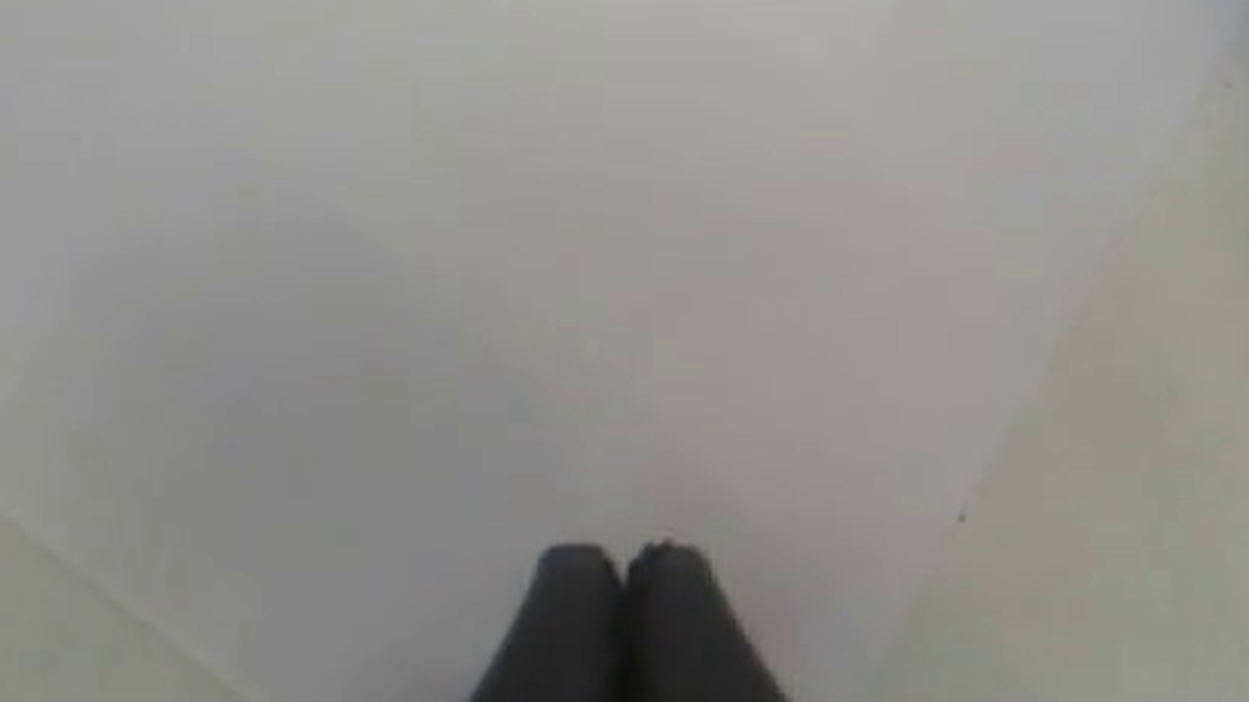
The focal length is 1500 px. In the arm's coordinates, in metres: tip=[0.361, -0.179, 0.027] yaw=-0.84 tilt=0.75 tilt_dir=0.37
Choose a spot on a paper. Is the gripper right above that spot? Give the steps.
Paper: pixel (548, 53)
Going straight down, the gripper lands at: (586, 667)
Gap right in the picture ≈ -0.004 m
Gap up in the picture ≈ 0.057 m
Picture right, in the arm's axes = (cos(yaw), sin(yaw)) = (cos(-0.84), sin(-0.84)) = (0.667, -0.745)
Picture up, in the arm's axes = (-sin(yaw), cos(yaw)) = (0.745, 0.667)
Move = gap right * picture right + gap up * picture up = -0.004 * (0.667, -0.745) + 0.057 * (0.745, 0.667) = (0.040, 0.041) m
Goal = tip + move = (0.361, -0.179) + (0.040, 0.041) = (0.401, -0.138) m
Distance to move = sqrt(0.040^2 + 0.041^2) = 0.057 m
Lined up (within 0.02 m)? 0.057 >= 0.02, so no
